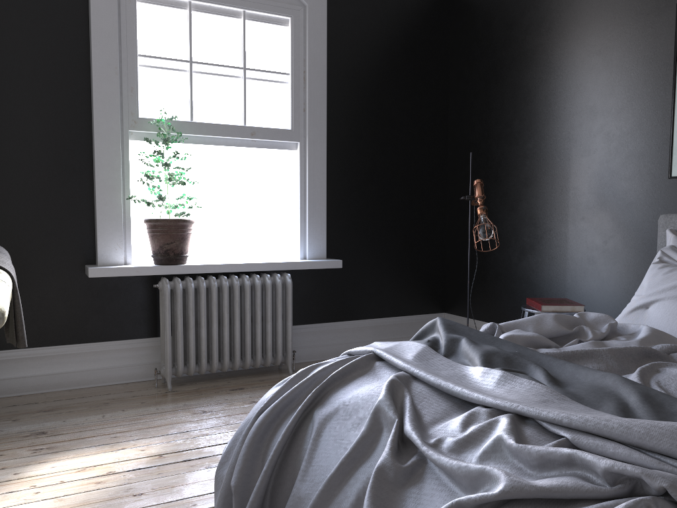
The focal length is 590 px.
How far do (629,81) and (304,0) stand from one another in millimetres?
2577

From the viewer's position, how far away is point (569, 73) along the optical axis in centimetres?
443

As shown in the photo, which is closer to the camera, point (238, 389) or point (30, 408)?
point (30, 408)

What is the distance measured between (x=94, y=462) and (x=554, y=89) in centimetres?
409

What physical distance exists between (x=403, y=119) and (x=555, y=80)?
4.71 feet

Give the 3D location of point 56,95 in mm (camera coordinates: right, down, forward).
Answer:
(-2003, -1208, 4165)

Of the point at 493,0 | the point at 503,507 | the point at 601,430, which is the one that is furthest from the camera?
the point at 493,0

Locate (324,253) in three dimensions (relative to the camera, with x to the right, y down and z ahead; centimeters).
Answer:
(-12, -10, 507)

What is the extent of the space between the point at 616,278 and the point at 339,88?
9.06 ft

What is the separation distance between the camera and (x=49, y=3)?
13.5 feet

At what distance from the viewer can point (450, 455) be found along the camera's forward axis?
162cm

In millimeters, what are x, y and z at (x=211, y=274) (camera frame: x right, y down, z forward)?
(-1035, 69, 4767)

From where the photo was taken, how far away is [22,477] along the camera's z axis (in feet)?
9.31

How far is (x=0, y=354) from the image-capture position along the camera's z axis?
4.11m

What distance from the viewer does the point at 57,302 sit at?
4.26m

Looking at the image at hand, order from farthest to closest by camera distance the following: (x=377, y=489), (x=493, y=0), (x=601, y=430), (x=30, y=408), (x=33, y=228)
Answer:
(x=493, y=0) > (x=33, y=228) > (x=30, y=408) > (x=377, y=489) > (x=601, y=430)

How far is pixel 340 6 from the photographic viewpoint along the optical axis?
202 inches

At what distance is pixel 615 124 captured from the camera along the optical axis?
13.5 ft

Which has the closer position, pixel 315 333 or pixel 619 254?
pixel 619 254

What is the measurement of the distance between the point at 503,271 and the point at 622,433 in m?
3.78

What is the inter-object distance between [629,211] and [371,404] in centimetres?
286

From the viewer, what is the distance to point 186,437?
337 centimetres
